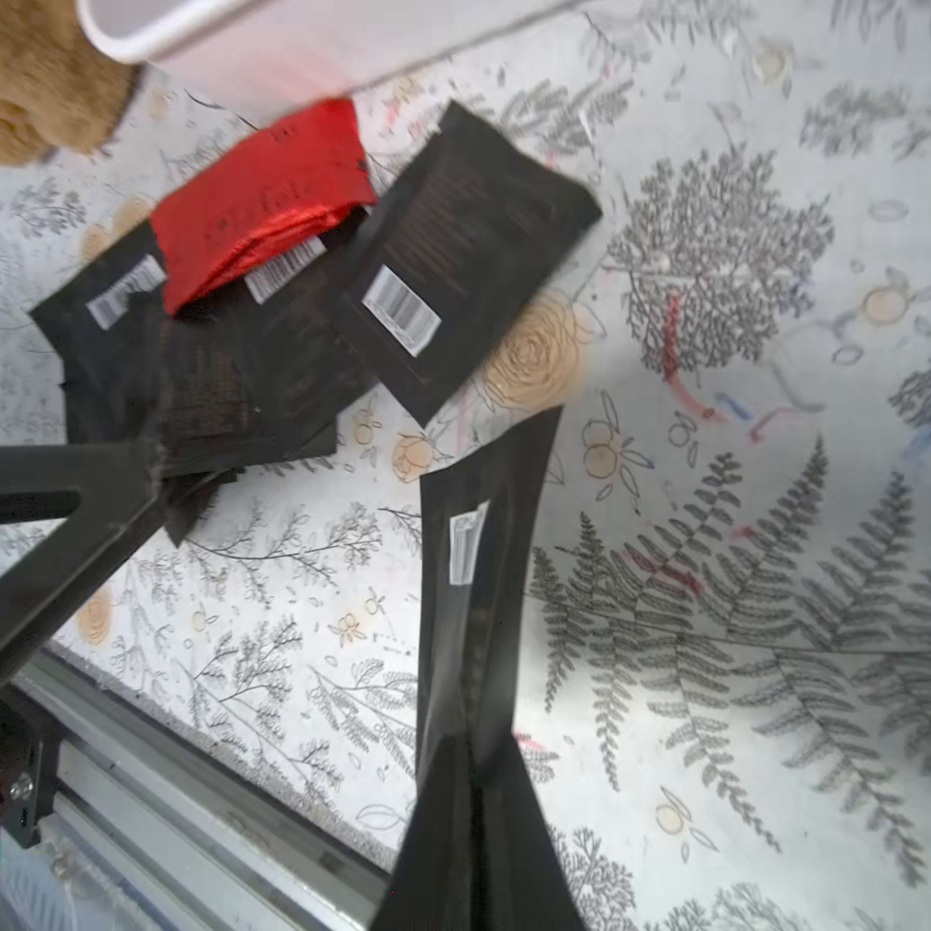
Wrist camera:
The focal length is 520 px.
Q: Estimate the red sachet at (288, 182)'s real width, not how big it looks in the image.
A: about 46 millimetres
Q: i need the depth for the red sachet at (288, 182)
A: about 206 millimetres
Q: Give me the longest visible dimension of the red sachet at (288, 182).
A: about 100 millimetres
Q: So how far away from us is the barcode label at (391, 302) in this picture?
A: about 194 millimetres
